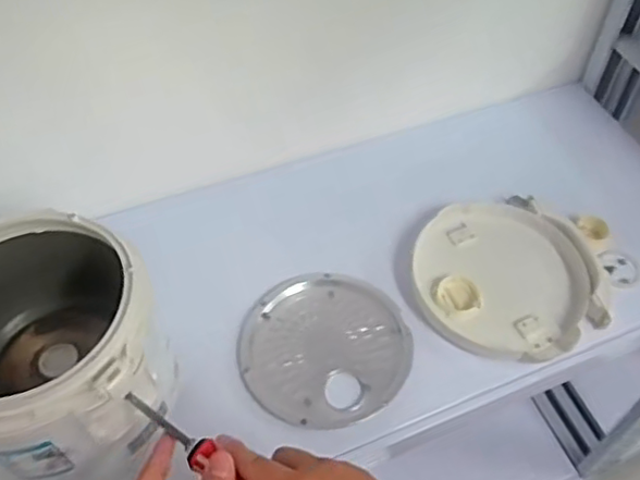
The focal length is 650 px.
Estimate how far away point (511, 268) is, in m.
0.759
